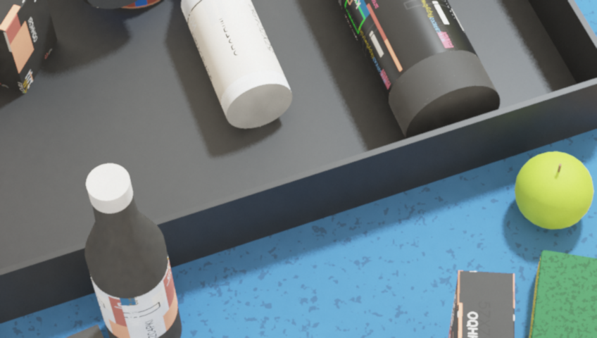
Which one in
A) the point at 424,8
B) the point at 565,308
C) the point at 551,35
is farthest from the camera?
the point at 551,35

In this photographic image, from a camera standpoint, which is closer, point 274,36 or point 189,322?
point 189,322

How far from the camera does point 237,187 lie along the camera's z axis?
1243 mm

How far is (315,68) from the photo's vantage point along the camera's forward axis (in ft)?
4.299

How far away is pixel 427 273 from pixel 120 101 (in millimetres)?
326

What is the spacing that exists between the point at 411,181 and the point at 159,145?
0.227 m

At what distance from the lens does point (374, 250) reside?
1.209 m

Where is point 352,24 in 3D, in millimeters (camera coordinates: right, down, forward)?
(49, -130, 1280)

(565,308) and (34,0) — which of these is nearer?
(565,308)

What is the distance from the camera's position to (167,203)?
4.053 ft

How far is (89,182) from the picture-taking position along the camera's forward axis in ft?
3.212

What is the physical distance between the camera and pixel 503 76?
1.301 meters

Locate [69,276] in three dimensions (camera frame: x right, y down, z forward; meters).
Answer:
(-0.187, 0.087, 1.157)

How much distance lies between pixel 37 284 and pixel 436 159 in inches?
13.81

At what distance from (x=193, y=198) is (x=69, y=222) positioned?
0.109 m

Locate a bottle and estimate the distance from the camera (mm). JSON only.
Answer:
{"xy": [129, 262], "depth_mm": 1029}

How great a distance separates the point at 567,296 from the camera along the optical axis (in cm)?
114.5

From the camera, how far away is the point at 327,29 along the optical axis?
4.379ft
